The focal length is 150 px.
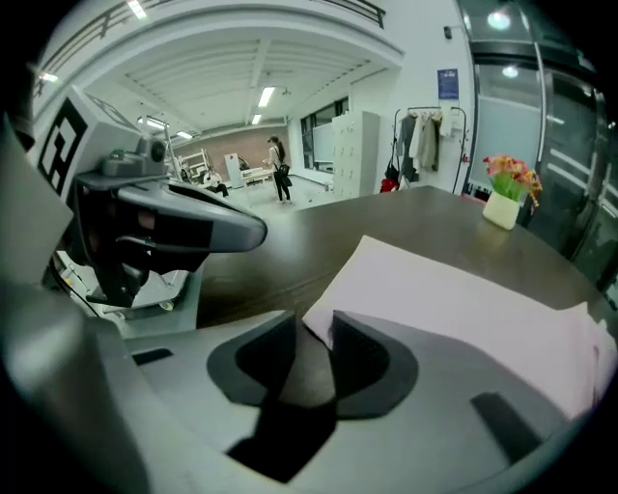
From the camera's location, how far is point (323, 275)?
0.536 feet

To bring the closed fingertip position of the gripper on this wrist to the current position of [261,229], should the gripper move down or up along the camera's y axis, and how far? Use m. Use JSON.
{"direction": "up", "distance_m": 0.063}

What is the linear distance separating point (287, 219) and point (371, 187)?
2.96 m

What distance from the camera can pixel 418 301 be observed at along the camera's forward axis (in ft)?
0.39

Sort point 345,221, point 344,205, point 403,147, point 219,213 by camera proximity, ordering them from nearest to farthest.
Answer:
point 219,213, point 345,221, point 344,205, point 403,147

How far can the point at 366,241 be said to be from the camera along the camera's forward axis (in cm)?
20.4

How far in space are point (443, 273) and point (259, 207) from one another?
3889mm

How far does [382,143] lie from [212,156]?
6504mm

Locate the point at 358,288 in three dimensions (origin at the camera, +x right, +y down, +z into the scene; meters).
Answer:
(0.049, 0.048, 0.142)

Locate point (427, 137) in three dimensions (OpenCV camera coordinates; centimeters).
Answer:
(134.0, -120.1, 119.1)

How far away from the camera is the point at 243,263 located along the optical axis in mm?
188

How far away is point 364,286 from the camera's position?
0.468 ft

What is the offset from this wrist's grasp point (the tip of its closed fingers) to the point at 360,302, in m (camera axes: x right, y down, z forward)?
(0.054, 0.005, 0.021)

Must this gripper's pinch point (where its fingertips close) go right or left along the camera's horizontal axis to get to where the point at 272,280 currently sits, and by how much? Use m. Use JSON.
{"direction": "left", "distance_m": 0.037}

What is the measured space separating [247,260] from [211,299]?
0.07 m

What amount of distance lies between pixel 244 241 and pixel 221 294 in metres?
0.09

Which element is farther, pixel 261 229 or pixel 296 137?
pixel 296 137

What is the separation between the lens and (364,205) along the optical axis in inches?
12.87

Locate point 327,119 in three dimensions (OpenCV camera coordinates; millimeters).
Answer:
(523, -3802, 3722)

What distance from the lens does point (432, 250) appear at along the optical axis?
0.18 meters

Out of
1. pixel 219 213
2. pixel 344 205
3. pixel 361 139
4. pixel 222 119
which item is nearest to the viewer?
pixel 219 213

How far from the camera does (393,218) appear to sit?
0.27m

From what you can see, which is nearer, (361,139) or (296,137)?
(361,139)

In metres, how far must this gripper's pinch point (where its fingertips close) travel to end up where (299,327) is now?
0.02

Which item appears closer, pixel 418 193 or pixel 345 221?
pixel 345 221

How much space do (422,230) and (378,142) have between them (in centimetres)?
294.5

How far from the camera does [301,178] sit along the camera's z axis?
604.6 centimetres
